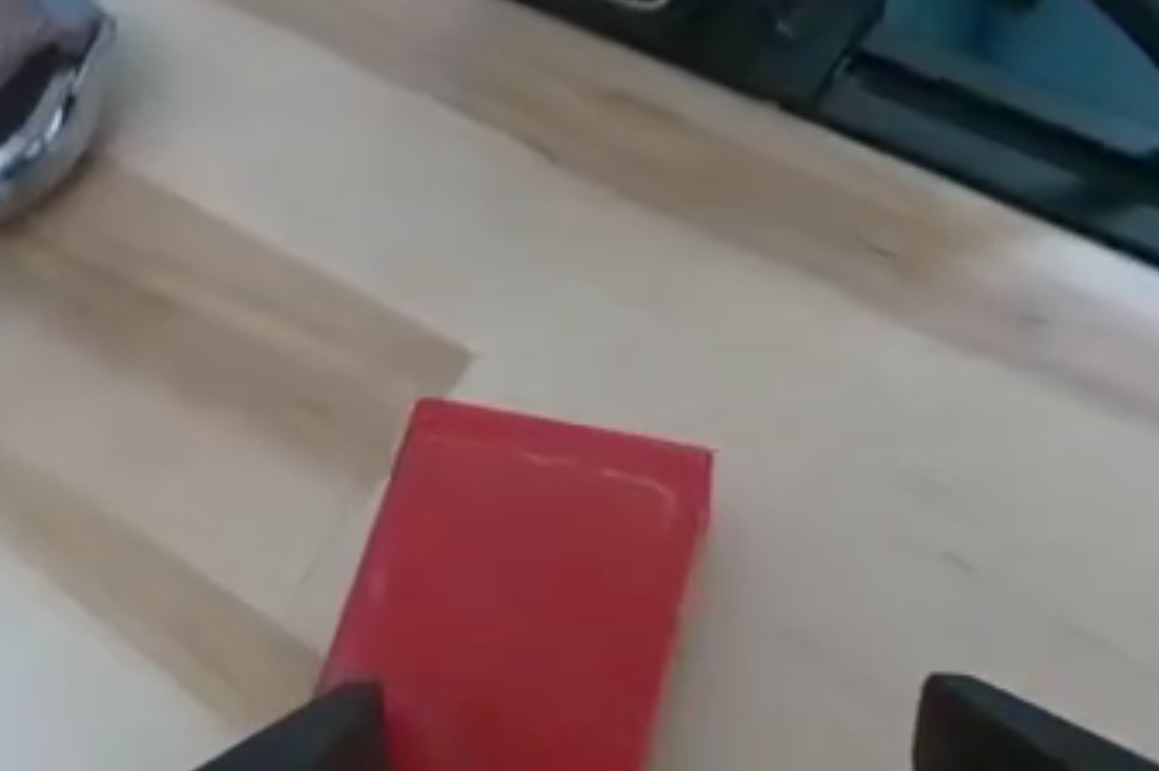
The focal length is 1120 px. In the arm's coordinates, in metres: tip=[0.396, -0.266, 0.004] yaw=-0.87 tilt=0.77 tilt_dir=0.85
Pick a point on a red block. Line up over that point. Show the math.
Red block: at (526, 711)
Where the gripper would land: (665, 725)
Offset right in the picture ≈ -0.014 m
Offset up in the picture ≈ 0.001 m
Picture right, in the arm's axes = (cos(yaw), sin(yaw)) = (cos(-0.87), sin(-0.87)) = (0.645, -0.764)
Picture up, in the arm's axes = (-sin(yaw), cos(yaw)) = (0.764, 0.645)
Move = offset right × picture right + offset up × picture up = -0.014 × (0.645, -0.764) + 0.001 × (0.764, 0.645) = (-0.008, 0.011) m
Target = tip + move = (0.396, -0.266) + (-0.008, 0.011) = (0.388, -0.255) m
Distance to move = √((-0.008)² + 0.011²) = 0.014 m
Lined up before moving (within 0.02 m)? 0.014 < 0.02, so yes
